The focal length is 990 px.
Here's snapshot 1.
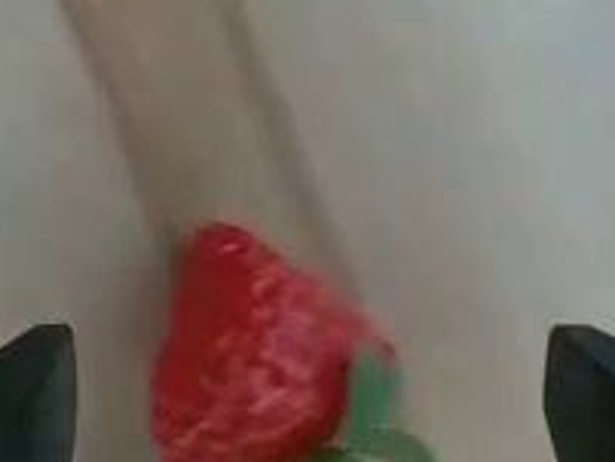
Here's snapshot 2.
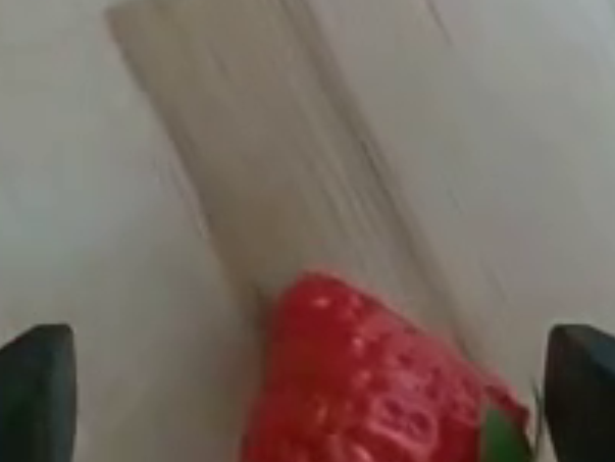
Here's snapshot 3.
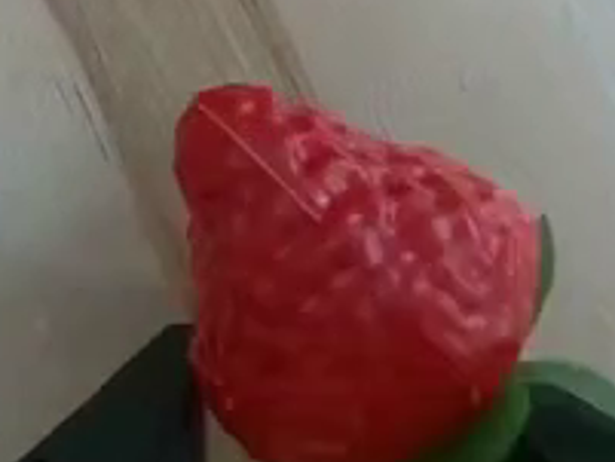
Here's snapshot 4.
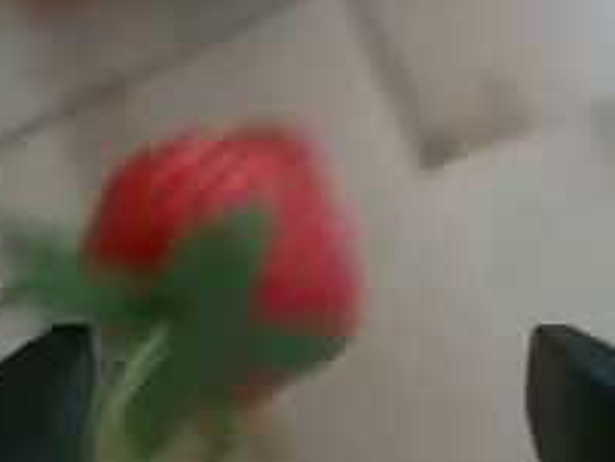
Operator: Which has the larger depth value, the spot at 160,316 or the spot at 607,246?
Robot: the spot at 607,246
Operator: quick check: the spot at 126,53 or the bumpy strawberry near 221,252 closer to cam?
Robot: the bumpy strawberry near 221,252
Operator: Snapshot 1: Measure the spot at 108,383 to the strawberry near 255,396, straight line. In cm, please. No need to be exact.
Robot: 3 cm
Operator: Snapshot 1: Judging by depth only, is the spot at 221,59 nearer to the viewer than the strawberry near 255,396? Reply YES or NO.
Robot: NO
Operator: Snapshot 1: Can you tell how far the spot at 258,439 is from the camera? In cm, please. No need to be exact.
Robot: 12 cm
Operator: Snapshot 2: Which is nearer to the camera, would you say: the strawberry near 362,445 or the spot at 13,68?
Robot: the strawberry near 362,445
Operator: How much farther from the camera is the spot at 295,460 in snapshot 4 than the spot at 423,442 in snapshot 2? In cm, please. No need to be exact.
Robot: 3 cm
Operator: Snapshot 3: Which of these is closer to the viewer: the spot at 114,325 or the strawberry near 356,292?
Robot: the strawberry near 356,292
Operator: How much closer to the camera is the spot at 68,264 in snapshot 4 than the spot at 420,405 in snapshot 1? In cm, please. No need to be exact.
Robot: 2 cm
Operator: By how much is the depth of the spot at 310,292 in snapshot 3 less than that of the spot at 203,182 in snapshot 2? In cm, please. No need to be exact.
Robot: 4 cm
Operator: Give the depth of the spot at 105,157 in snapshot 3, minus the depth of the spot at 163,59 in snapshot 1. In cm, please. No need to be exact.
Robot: -3 cm
